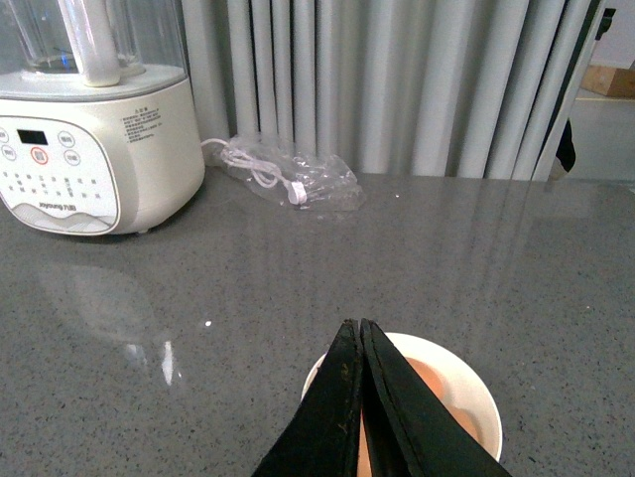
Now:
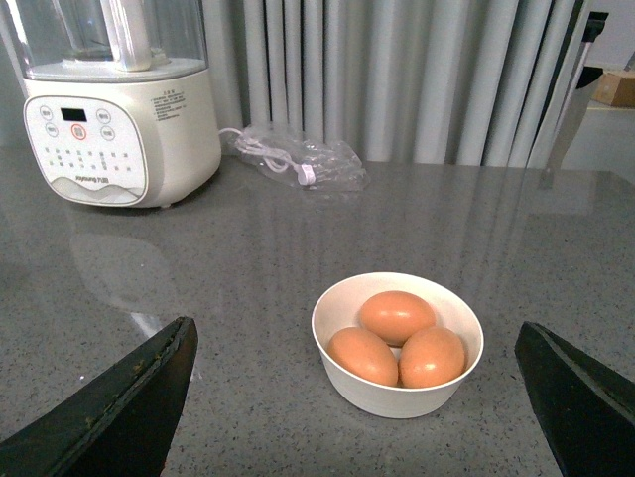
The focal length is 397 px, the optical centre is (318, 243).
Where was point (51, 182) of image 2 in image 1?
[12, 208]
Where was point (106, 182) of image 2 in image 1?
[74, 210]
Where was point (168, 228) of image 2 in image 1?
[144, 259]
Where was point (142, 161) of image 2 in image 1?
[112, 188]
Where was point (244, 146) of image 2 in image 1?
[230, 158]
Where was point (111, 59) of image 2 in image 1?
[75, 71]
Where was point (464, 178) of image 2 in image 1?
[466, 194]
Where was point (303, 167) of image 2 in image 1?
[293, 185]
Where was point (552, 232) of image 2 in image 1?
[563, 262]
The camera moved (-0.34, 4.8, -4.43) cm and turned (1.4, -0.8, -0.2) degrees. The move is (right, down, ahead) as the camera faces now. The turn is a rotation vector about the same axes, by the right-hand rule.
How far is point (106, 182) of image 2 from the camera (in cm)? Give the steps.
Match in image 1: (74, 210)
Lens distortion: small
Corrected for the turn = (74, 210) rotated by (-1.4, 0.8, 0.2) degrees = (82, 219)
Disparity in y = 219 - 182 = 37 px
Pixels from centre = 219 - 243 = -24 px
Depth = (focal length * move down - pixels from centre * move ahead) / disparity = (397 * 4.8 - (-24) * (-4.43)) / 37 = (1905.6 - 106.32) / 37 = 1799.28 / 37 = 48.6 cm
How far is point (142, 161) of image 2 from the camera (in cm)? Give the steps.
Match in image 1: (112, 188)
Lens distortion: small
Corrected for the turn = (112, 188) rotated by (-1.4, 0.8, 0.2) degrees = (120, 198)
Disparity in y = 198 - 161 = 37 px
Pixels from centre = 198 - 243 = -45 px
Depth = (focal length * move down - pixels from centre * move ahead) / disparity = (397 * 4.8 - (-45) * (-4.43)) / 37 = (1905.6 - 199.35) / 37 = 1706.25 / 37 = 46.1 cm
